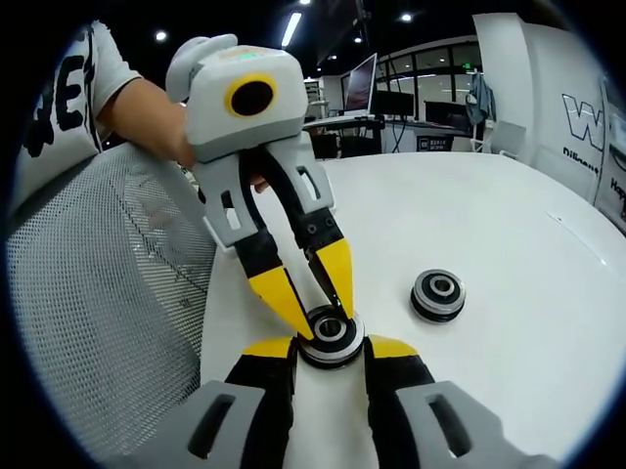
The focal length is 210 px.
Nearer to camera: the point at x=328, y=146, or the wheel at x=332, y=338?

the wheel at x=332, y=338

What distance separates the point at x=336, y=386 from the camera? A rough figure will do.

approx. 10 cm

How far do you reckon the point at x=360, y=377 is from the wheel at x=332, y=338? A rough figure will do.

approx. 3 cm

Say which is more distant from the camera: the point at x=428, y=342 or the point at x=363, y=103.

the point at x=363, y=103

